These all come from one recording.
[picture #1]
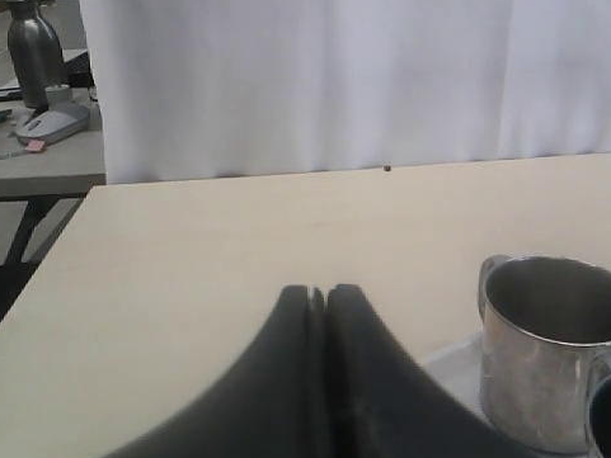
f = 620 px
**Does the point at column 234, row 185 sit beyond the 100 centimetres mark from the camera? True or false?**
false

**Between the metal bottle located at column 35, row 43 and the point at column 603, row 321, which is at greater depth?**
metal bottle located at column 35, row 43

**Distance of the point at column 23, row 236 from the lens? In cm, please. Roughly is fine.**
108

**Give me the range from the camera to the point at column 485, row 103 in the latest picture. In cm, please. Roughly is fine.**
66

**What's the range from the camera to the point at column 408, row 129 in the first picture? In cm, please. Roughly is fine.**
68

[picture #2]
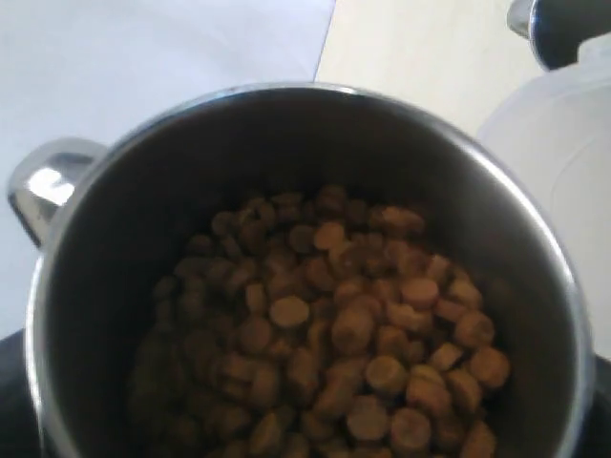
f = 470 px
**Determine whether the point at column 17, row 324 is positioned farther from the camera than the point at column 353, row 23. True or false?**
false

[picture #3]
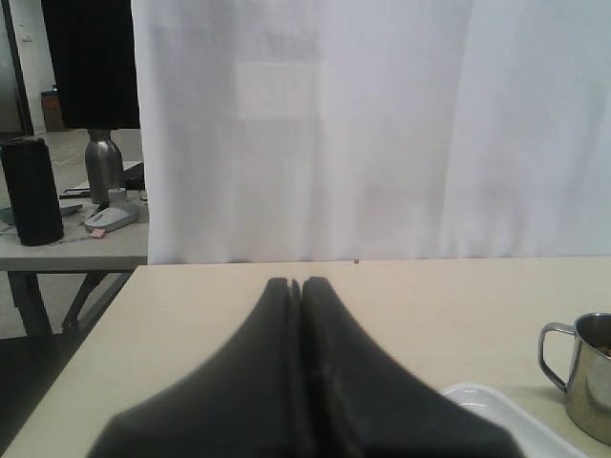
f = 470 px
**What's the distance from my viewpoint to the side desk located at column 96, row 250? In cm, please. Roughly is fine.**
85

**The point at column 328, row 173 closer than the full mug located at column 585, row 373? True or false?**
false

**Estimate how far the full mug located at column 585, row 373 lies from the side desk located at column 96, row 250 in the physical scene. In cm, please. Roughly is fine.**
76

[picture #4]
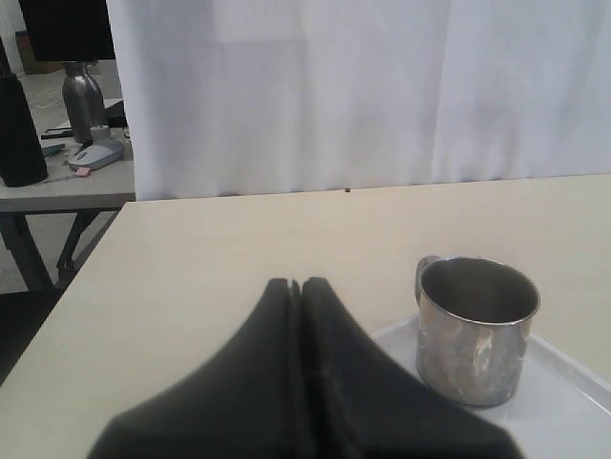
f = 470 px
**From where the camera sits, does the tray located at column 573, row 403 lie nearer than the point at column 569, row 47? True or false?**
true

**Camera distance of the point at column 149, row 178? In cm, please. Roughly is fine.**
71

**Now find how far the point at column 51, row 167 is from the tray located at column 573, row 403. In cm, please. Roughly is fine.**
94

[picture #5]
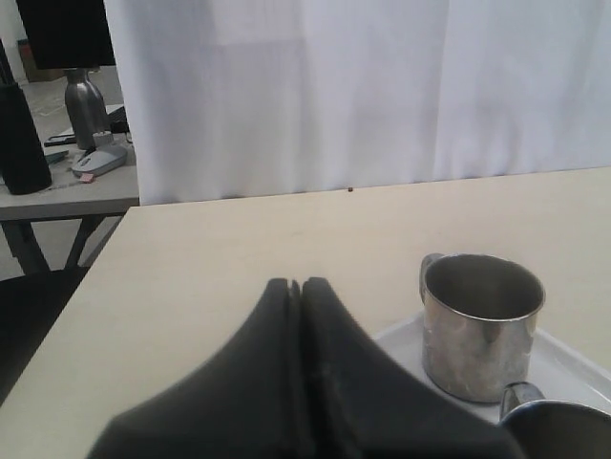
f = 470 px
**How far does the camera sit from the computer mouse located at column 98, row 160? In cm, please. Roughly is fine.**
95

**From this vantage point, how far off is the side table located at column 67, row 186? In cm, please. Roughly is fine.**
88

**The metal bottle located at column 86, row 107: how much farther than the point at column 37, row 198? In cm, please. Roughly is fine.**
22

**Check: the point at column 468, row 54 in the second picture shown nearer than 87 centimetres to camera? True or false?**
true

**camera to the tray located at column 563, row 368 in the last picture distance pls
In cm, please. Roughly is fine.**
37

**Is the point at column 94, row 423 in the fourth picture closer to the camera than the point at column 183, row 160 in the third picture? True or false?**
true

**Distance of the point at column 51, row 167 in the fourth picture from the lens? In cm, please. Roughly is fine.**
94

